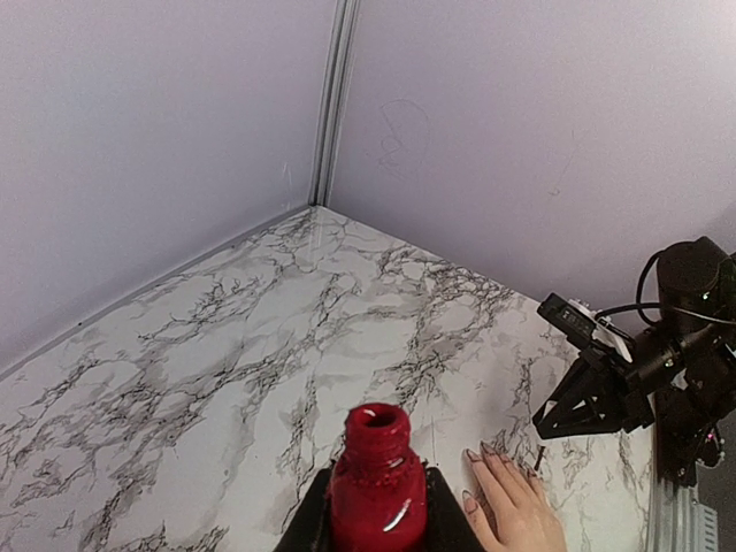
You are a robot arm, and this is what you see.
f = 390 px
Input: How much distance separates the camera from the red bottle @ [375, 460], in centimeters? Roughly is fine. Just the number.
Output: 7
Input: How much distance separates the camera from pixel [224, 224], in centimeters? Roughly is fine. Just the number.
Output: 63
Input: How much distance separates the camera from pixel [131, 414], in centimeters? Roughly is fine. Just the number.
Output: 33
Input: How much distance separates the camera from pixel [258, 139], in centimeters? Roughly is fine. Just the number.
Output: 61
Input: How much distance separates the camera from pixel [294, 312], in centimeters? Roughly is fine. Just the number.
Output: 51
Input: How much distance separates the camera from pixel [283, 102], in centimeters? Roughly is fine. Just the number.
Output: 62
